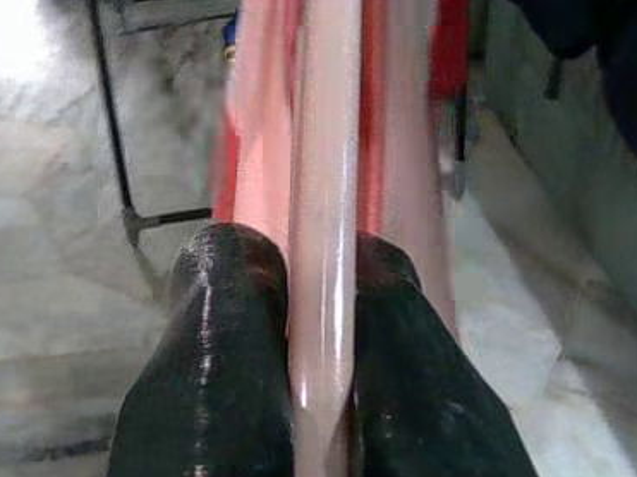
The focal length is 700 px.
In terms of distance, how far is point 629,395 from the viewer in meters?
0.944

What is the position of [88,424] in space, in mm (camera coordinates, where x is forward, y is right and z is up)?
(867, -291, -237)

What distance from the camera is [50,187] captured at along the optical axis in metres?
1.158

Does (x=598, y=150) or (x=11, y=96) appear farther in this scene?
(x=11, y=96)

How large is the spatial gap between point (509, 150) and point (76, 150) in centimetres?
77.3

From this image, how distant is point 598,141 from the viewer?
3.271 feet

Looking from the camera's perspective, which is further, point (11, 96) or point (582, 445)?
point (11, 96)

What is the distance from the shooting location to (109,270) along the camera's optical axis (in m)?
1.039

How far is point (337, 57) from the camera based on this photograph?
0.076m

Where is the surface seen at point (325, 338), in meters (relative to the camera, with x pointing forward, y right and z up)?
(0.069, 0.001, -0.010)

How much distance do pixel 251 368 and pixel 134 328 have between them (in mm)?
950

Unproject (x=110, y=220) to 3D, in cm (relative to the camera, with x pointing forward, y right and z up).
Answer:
(111.3, -33.8, 2.9)

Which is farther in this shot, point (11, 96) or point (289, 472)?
point (11, 96)

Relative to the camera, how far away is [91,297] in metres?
1.000

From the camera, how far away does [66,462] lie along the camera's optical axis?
32.79 inches

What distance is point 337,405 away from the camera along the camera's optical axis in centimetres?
6.7

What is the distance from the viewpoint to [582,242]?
1117mm

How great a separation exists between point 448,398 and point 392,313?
11mm

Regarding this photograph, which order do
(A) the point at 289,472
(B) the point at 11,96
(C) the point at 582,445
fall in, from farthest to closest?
1. (B) the point at 11,96
2. (C) the point at 582,445
3. (A) the point at 289,472

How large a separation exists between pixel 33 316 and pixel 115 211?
234 millimetres

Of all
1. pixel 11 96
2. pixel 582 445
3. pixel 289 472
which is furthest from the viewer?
pixel 11 96

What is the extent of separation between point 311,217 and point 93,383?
0.906 metres

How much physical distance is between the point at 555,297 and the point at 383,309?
1036 mm
